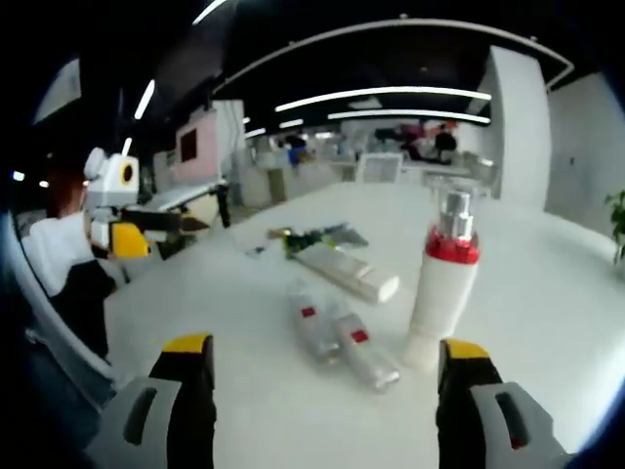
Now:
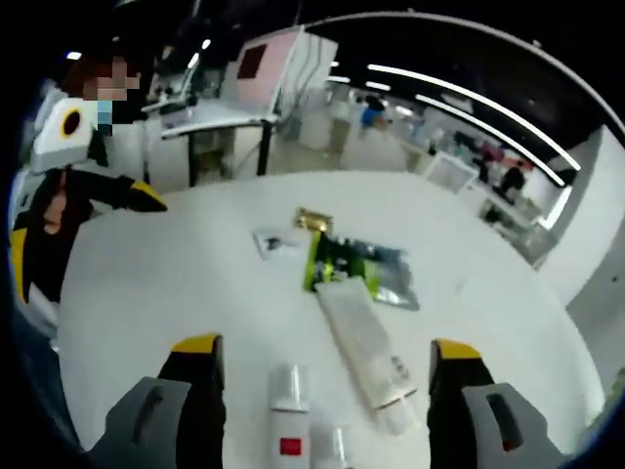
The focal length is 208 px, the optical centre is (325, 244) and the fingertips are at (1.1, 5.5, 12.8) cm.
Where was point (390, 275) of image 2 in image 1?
[340, 236]
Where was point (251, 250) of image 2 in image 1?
[245, 259]
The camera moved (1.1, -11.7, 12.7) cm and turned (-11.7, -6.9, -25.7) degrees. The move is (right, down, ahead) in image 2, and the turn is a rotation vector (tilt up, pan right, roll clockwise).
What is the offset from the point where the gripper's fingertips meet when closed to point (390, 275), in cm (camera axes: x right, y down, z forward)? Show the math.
Same point in image 1: (340, 236)
Lens distortion: small
Corrected for the turn = (340, 236) rotated by (11.7, 6.9, 25.7) degrees = (377, 207)
Parallax in y = 207 - 275 = -68 px
Pixels from centre = 207 - 244 = -37 px
Depth = (focal length * move down - pixels from centre * move ahead) / parallax = (208 * (-11.7) - (-37) * 12.7) / (-68) = (-2433.6 - (-469.9)) / (-68) = -1963.7 / (-68) = 28.9 cm
Right of the camera ~ 9.4 cm
Down from the camera ~ 4.5 cm
From the fingertips = (right, down, depth) - fingertips = (9.4, 4.5, 28.9) - (1.1, 5.5, 12.8) = (8.3, -1.0, 16.1) cm
If I closed now, would that point be between the fingertips? no
